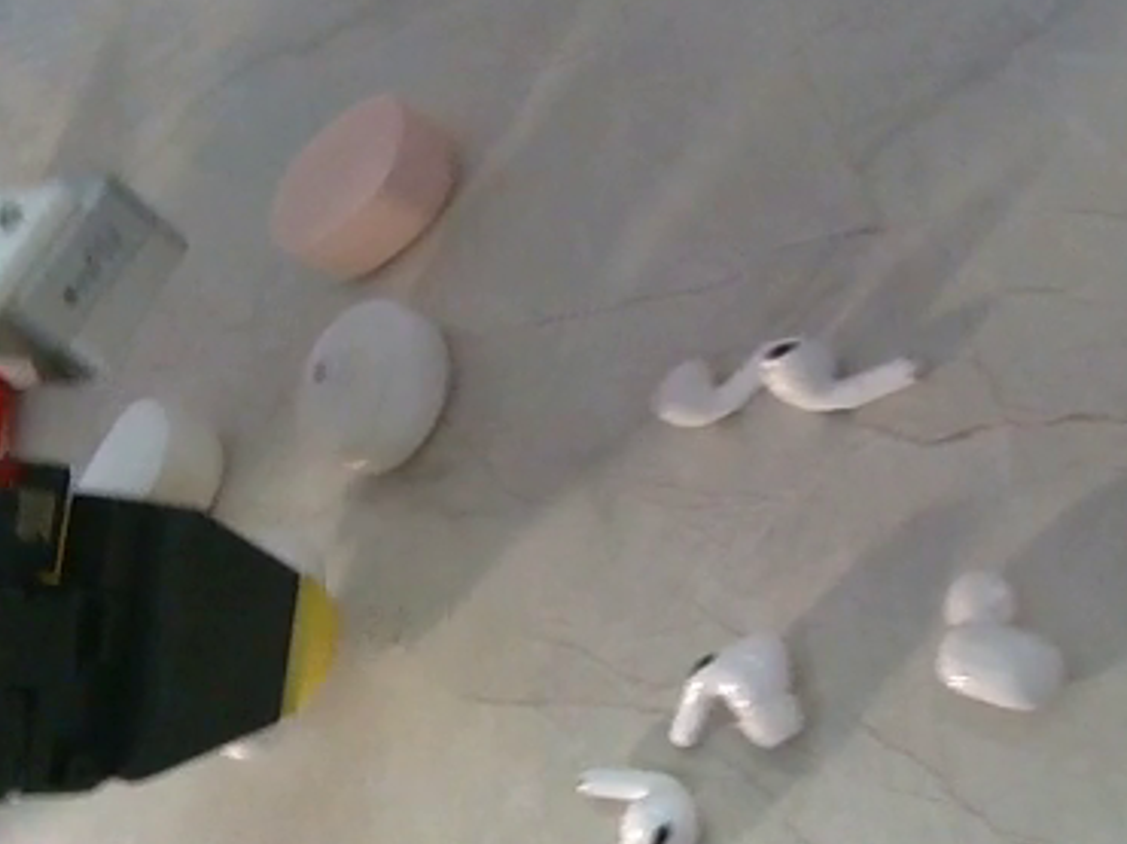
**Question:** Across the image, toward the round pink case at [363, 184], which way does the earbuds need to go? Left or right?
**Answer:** Left.

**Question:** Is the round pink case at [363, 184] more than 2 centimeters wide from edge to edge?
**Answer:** Yes.

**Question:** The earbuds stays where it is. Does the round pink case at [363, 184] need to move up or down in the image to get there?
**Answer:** Down.

